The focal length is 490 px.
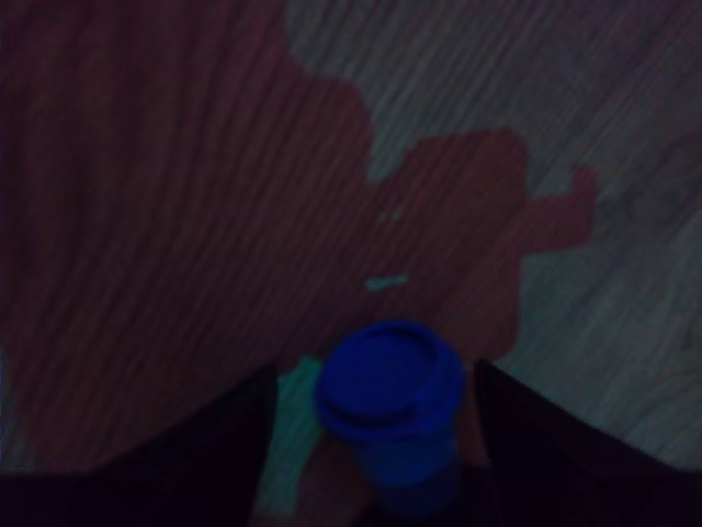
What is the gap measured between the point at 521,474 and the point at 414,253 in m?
0.058

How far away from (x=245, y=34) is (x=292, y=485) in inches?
4.72

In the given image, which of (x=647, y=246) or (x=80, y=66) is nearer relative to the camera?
(x=80, y=66)

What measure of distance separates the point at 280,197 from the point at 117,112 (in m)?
0.039

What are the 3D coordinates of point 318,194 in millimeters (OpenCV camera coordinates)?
(-9, -18, 122)

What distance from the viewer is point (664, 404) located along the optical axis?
160 mm

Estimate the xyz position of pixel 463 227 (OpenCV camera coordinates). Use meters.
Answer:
(0.029, -0.011, 0.131)

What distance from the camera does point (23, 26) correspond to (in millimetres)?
102

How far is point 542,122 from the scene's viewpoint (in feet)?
0.414

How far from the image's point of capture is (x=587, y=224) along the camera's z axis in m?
0.137

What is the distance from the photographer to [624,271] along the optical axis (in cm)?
14.3

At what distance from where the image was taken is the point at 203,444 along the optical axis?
0.284 feet

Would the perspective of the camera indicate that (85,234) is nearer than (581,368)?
Yes

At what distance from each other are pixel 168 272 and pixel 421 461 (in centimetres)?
7.4

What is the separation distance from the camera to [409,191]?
125 mm

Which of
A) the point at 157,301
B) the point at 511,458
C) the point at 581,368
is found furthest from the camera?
the point at 581,368

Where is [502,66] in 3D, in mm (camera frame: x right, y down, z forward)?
(36, -49, 121)

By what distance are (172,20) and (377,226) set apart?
2.55 inches

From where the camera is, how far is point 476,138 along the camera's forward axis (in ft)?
0.408

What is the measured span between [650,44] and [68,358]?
0.165m

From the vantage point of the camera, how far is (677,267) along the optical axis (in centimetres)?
14.6

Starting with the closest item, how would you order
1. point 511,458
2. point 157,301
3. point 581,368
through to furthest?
point 511,458
point 157,301
point 581,368
